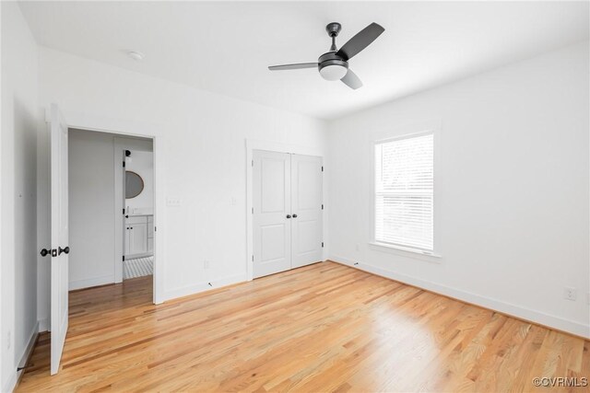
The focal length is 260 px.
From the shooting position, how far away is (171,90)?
10.6 feet

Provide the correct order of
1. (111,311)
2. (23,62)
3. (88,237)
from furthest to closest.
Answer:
(88,237) > (111,311) > (23,62)

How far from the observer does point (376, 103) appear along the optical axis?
398cm

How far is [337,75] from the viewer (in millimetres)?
2146

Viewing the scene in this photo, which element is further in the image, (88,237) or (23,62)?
(88,237)

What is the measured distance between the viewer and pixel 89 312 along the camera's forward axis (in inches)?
113

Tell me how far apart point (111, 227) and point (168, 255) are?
4.25ft

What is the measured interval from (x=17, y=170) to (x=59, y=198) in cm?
32

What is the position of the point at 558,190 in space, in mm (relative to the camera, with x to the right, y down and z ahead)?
(2560, -54, 2488)

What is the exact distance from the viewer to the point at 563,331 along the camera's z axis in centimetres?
243

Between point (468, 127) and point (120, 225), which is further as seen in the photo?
point (120, 225)

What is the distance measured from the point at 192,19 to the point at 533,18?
2.75 meters

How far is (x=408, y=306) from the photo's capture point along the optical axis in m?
2.99

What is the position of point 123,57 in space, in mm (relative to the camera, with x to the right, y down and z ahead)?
(-1764, -1436, 2639)

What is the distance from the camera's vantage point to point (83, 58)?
105 inches

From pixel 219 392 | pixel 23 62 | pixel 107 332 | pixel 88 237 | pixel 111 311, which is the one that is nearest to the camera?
pixel 219 392

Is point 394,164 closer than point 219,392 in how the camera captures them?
No

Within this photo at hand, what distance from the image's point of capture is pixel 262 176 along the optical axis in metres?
4.10

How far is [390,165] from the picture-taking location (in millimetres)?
3979

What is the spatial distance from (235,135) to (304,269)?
251 centimetres

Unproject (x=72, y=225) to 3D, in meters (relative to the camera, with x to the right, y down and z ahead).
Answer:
(-3.06, 0.39, 3.52)

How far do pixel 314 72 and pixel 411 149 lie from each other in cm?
182

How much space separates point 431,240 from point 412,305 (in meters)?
0.95
